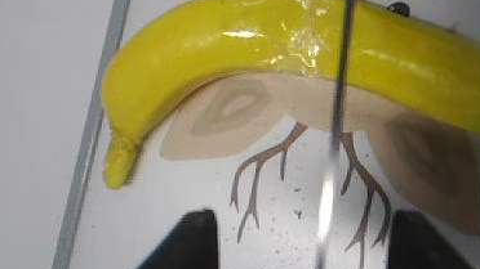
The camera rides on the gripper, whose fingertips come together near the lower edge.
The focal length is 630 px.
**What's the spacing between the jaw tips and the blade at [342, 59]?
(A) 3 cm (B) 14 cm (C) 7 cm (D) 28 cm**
(B)

